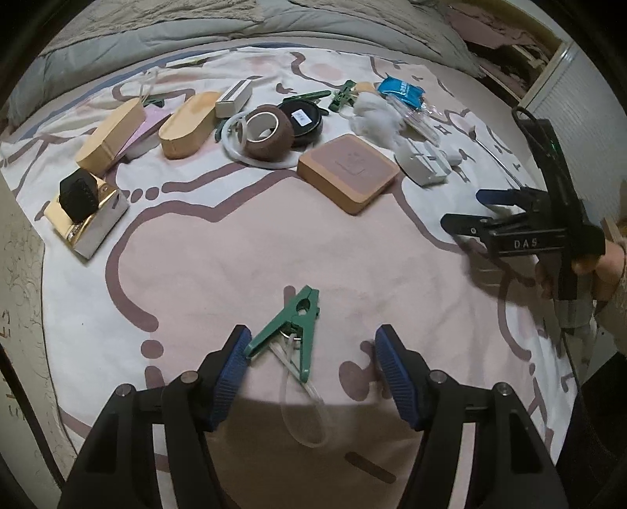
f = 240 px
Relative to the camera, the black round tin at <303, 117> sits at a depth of 7.1 in.
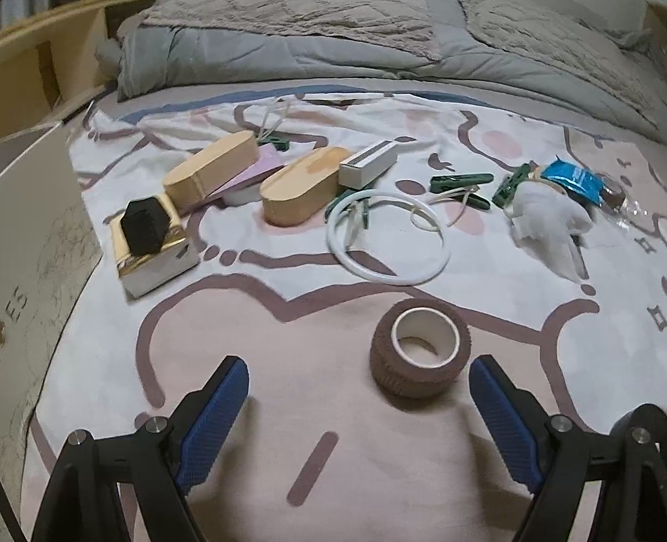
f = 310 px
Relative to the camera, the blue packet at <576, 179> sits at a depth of 8.8 in.
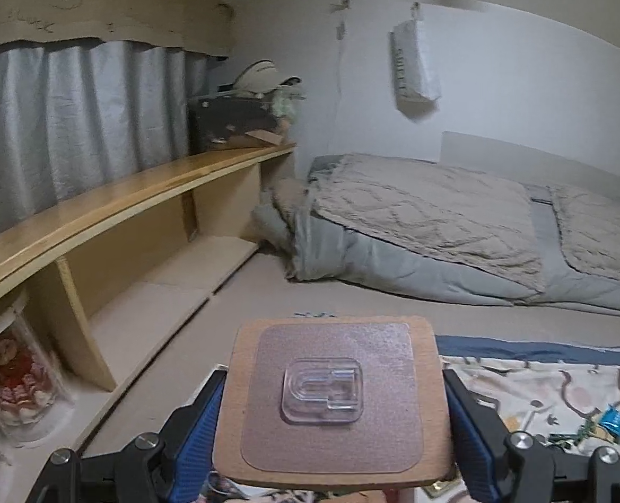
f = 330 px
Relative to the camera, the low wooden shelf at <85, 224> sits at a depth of 15.1 in.
